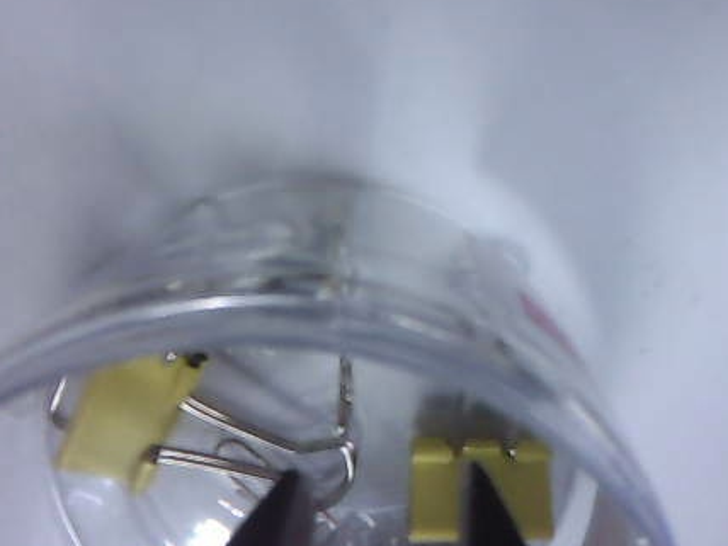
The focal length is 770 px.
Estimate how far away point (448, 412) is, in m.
0.141
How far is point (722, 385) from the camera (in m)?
0.148
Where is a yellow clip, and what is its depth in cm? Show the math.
Position in the image: (126, 415)
Edge pixels: (81, 393), (167, 434)
Span in pixels = sqrt((167 - 81)^2 + (434 - 393)^2) = 95 px
Real span ≈ 1.6 cm
Depth = focal length * real span / span in pixels = 770 * 1.6 / 95 = 13.0 cm
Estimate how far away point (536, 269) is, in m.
0.139
